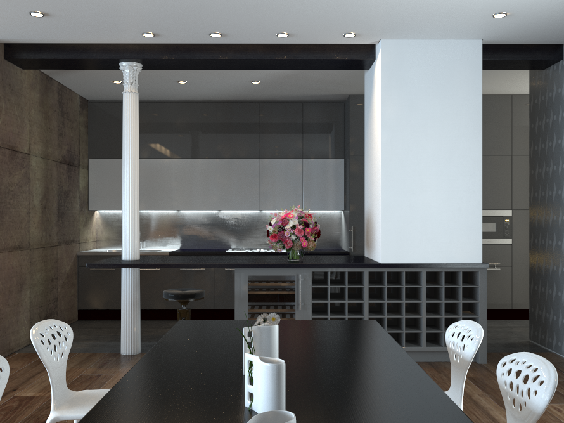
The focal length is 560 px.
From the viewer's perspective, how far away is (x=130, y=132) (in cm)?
559

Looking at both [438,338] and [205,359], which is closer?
[205,359]

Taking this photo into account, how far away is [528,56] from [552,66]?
396 millimetres

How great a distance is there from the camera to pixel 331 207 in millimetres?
7849

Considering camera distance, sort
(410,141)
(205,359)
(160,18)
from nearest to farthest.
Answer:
(205,359) → (160,18) → (410,141)

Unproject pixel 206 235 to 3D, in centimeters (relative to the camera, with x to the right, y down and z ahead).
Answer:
(-110, 35, 821)

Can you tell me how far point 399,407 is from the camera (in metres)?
1.82

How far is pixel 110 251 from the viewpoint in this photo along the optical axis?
8.01m

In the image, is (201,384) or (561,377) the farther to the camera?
(561,377)

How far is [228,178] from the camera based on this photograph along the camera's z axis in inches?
309

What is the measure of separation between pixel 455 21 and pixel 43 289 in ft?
16.7

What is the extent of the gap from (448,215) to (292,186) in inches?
120

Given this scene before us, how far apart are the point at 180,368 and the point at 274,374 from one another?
0.73m

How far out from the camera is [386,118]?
17.0 feet

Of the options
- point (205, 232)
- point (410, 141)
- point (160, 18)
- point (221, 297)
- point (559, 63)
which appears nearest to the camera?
point (160, 18)

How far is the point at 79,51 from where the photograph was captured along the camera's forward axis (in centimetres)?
546

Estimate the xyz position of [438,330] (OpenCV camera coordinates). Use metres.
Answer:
(1.47, 1.11, 5.26)

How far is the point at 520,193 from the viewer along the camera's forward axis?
7.45 metres

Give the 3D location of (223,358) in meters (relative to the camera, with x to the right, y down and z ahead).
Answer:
(-0.26, 0.65, 2.46)

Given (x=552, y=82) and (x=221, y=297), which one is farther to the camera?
(x=221, y=297)

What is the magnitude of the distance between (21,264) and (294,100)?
4112 millimetres

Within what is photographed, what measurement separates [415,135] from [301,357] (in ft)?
10.6

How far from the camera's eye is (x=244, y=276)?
5.20 metres
